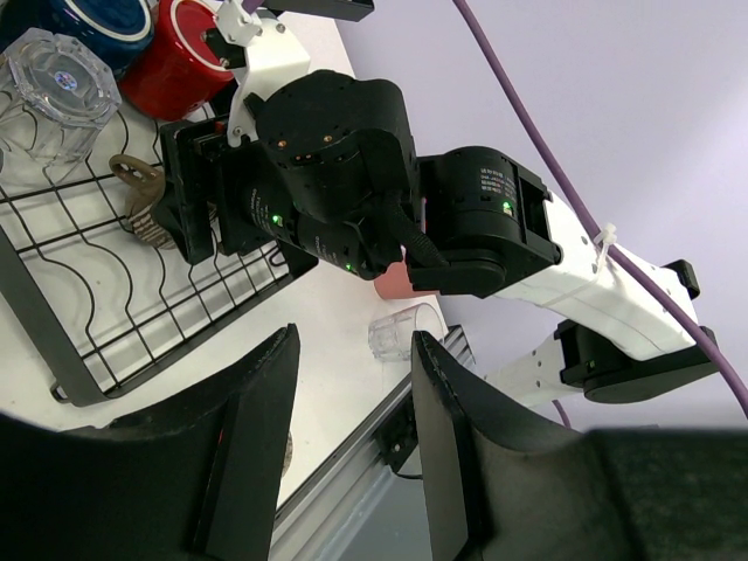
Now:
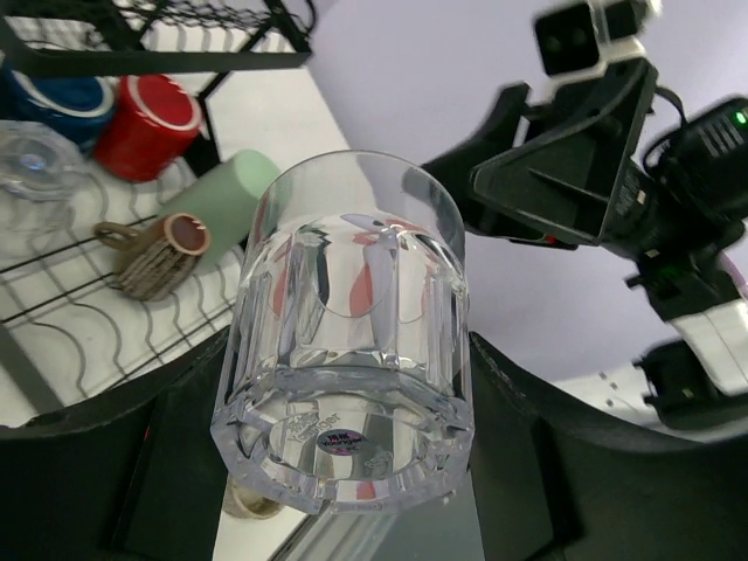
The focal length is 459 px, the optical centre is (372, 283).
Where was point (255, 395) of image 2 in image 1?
moved
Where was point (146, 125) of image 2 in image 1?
[182, 57]
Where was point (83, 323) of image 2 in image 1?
[94, 265]
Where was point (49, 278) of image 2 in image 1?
[64, 212]
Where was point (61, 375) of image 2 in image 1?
[68, 319]
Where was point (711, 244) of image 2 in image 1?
moved
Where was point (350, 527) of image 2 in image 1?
[340, 501]
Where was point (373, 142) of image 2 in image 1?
hidden
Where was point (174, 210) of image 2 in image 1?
hidden
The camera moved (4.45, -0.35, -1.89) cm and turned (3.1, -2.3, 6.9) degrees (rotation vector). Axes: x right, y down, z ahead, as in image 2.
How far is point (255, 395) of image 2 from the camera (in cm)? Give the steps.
Same point in image 1: it moved, so can't triangulate
Depth by eye ≈ 9.7 cm
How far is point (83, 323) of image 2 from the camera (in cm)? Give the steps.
Same point in image 1: (94, 265)
Lens distortion: small
With the camera's turn undone = (94, 265) rotated by (-3.1, 2.3, -6.9) degrees = (120, 322)
Disparity in x = 120 - 83 = 37 px
Pixels from centre = 120 - 372 = -252 px
Depth = (focal length * move right - pixels from centre * move ahead) / disparity = (459 * 4.45 - (-252) * (-1.89)) / 37 = (2042.55 - 476.28) / 37 = 1566.27 / 37 = 42.3 cm
